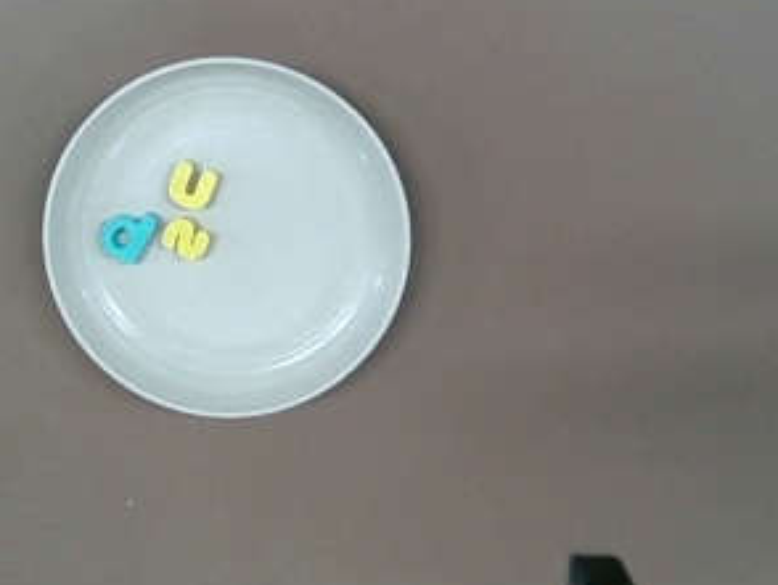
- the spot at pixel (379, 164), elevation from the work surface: 2.1 centimeters
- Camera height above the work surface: 56.9 centimeters
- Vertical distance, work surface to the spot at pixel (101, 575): 0.0 centimeters
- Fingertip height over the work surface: 41.7 centimeters
